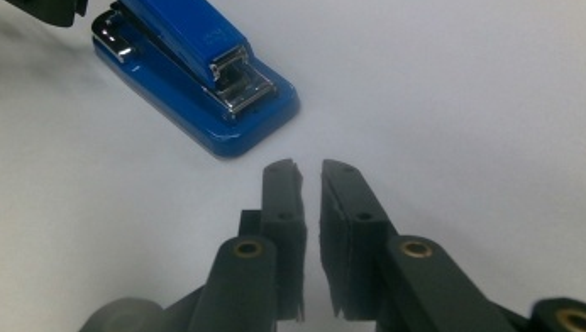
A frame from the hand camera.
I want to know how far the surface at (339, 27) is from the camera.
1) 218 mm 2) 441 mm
1)
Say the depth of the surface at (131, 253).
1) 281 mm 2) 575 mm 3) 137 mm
3)
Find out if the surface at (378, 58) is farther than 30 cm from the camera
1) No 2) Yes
1)
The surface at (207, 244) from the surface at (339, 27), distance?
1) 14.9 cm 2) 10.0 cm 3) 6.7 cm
1)
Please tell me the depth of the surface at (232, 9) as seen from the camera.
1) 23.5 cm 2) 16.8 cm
1)
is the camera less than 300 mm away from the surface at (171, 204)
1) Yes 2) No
1)
